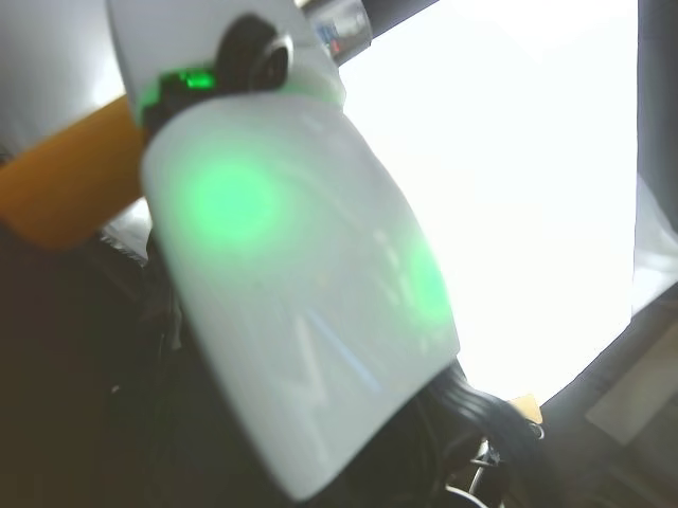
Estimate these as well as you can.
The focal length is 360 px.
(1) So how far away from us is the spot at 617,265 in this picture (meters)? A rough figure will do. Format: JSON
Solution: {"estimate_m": 0.53}
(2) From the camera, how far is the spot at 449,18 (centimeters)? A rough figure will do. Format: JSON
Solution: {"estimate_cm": 27}
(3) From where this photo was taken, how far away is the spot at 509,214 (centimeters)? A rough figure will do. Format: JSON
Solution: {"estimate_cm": 40}
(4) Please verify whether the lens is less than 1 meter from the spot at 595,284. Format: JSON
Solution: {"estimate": true}
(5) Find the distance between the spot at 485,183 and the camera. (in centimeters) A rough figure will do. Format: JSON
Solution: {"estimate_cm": 37}
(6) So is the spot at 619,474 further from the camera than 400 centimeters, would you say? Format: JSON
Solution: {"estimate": false}
